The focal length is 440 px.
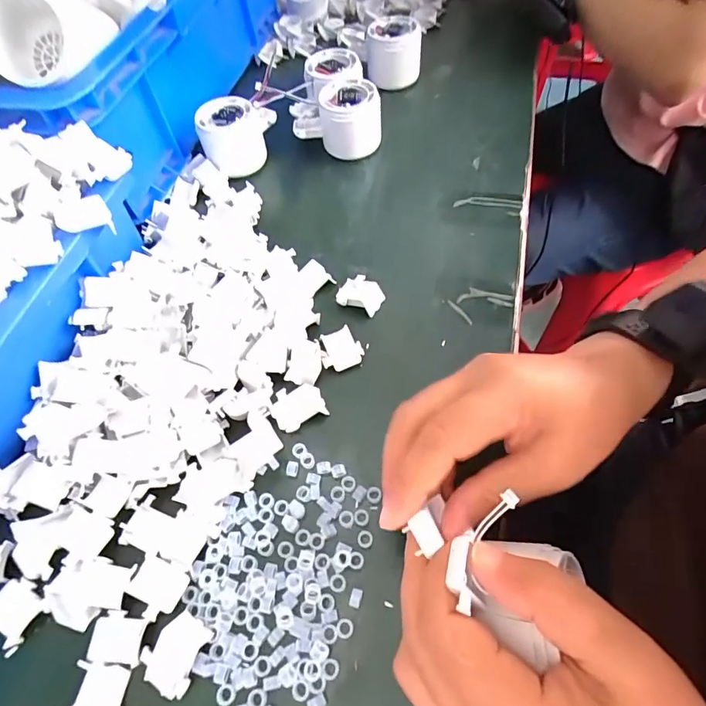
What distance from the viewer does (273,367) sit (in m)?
0.30

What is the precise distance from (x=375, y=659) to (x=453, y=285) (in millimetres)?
250

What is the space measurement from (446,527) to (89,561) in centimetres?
20.2

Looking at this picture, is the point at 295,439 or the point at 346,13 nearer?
the point at 295,439

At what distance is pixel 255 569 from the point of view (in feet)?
0.81

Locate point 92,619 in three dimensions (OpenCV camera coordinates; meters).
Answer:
(-0.144, 0.147, 0.243)

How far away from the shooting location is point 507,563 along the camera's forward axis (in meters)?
0.17

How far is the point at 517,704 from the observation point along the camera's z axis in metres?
0.15

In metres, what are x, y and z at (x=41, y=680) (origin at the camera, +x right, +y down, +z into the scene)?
(-0.163, 0.171, 0.230)

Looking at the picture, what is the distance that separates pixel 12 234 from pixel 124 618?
0.24 metres

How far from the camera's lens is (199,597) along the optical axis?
0.797 feet

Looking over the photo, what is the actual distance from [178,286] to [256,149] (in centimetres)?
18.1

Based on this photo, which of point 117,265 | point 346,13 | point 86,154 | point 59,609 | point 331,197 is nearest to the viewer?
point 59,609

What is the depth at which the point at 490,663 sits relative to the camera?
0.15m

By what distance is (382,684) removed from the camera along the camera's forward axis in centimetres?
22.0

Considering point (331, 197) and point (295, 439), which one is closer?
point (295, 439)

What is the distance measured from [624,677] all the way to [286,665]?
15.4 cm

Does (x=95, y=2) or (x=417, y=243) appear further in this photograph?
(x=95, y=2)

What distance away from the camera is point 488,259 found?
1.152ft

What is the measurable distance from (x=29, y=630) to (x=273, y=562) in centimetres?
13.9

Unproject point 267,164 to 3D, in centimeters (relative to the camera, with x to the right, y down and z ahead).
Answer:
(-8.5, -18.8, 43.7)

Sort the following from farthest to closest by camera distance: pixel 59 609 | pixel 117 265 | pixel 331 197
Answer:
pixel 331 197 → pixel 117 265 → pixel 59 609

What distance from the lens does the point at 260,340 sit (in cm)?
30.4
